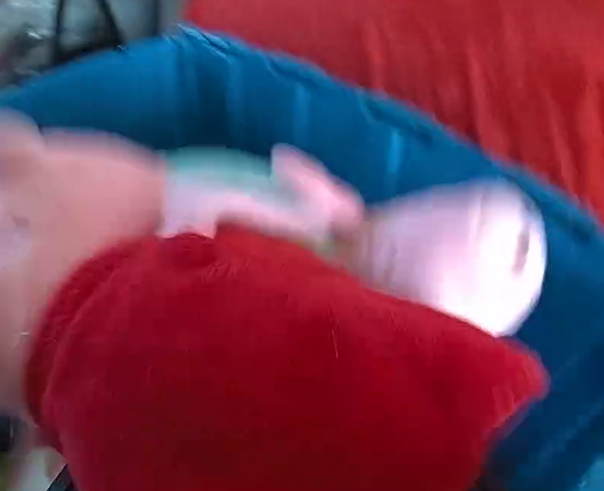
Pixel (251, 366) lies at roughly 0.09m from the camera.
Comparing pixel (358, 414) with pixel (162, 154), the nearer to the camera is pixel (358, 414).
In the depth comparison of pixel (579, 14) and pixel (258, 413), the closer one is pixel (258, 413).
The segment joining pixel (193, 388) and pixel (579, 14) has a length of 0.39m.
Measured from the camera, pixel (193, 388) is 0.08m away.
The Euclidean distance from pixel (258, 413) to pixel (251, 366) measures 0.01m.
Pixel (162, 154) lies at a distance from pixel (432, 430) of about 0.53m.
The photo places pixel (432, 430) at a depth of 0.08m.
